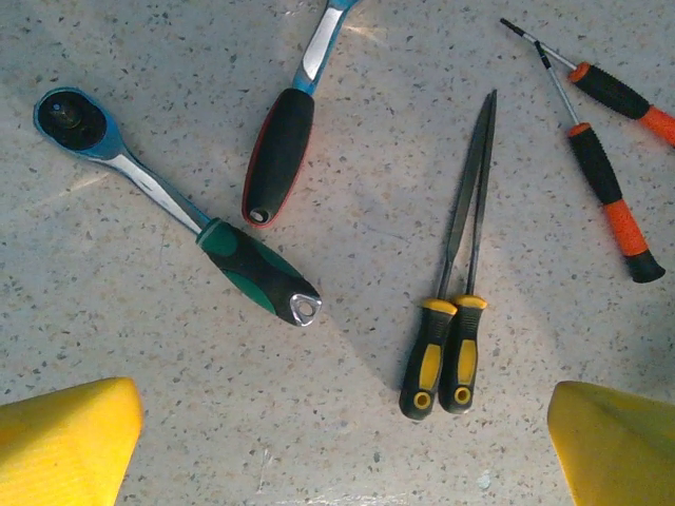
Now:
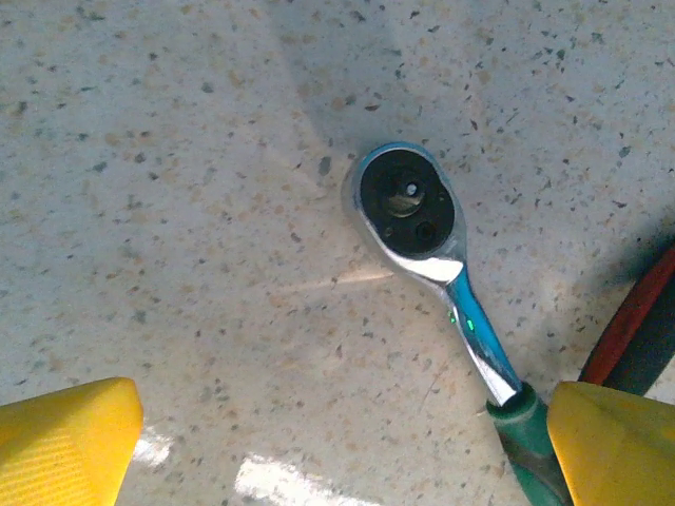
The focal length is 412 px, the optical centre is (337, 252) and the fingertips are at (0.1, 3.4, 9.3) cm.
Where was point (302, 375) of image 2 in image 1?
[68, 258]
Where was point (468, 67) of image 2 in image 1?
[108, 39]
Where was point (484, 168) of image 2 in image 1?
[142, 94]
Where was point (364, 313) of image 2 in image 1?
[96, 206]
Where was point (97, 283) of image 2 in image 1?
out of view
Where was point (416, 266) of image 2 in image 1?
[90, 156]
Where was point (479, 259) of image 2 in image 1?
[161, 151]
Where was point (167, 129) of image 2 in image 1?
out of view
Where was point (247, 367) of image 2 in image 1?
[28, 262]
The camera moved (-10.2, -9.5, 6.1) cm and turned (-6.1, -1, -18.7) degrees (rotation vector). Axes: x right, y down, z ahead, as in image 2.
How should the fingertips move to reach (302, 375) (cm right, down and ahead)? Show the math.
In image 1: (68, 258)
Lens distortion: small
Corrected for the turn = (68, 258) rotated by (6.1, 1, 18.7) degrees = (93, 129)
Shift in y = 129 − 375 = -246 px
Pixels from centre = 129 − 252 = -123 px
Depth = (focal length × move down − pixels from centre × move ahead) / shift = (412 × (-9.5) − (-123) × 6.1) / (-246) = (-3914 − (-750.3)) / (-246) = -3163.7 / (-246) = 12.9 cm
Right of the camera = (x − centre x) × depth / focal length = (302 − 337) × 12.9 / 412 = -1.1 cm
Down from the camera = (y − centre y) × depth / focal length = (375 − 252) × 12.9 / 412 = 3.9 cm
Offset = (right, down, depth) − fingertips = (-1.1, 3.9, 12.9) − (0.1, 3.4, 9.3) = (-1.2, 0.5, 3.6) cm
Would the fingertips close on that exact spot? no
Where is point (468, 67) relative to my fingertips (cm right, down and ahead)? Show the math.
In image 1: (108, 39)
Lens distortion: small
Corrected for the turn = (108, 39) rotated by (6.1, 1, 18.7) degrees = (193, -85)
Shift in x = 193 − 468 = -275 px
Pixels from centre = 193 − 337 = -144 px
Depth = (focal length × move right − pixels from centre × move ahead) / shift = (412 × (-10.2) − (-144) × 6.1) / (-275) = (-4202.4 − (-878.4)) / (-275) = -3324 / (-275) = 12.1 cm
Right of the camera = (x − centre x) × depth / focal length = (468 − 337) × 12.1 / 412 = 3.8 cm
Down from the camera = (y − centre y) × depth / focal length = (67 − 252) × 12.1 / 412 = -5.4 cm
Offset = (right, down, depth) − fingertips = (3.8, -5.4, 12.1) − (0.1, 3.4, 9.3) = (3.7, -8.8, 2.8) cm
Would the fingertips close on that exact spot? no
